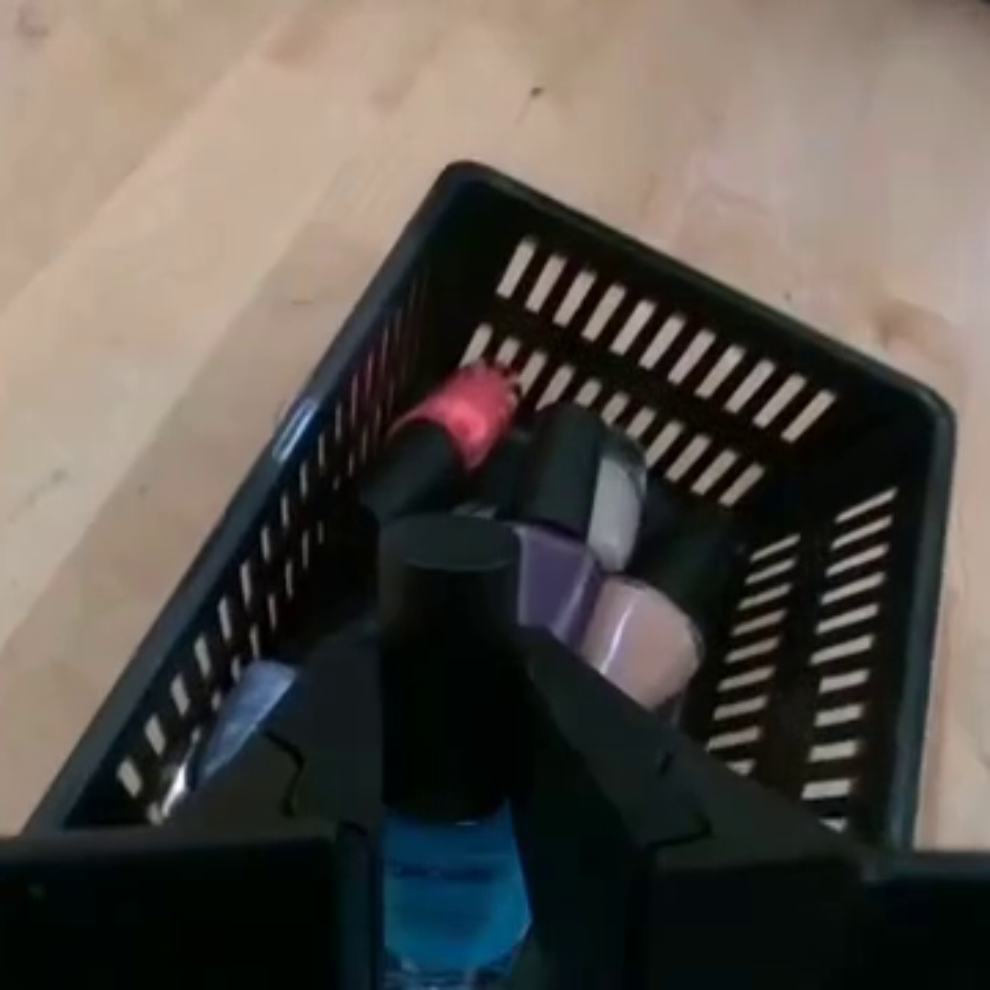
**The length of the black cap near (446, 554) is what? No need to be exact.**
Looks like 3 cm.

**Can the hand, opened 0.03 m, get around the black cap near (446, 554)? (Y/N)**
Y.

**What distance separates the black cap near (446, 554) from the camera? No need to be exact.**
Maybe 9 cm.

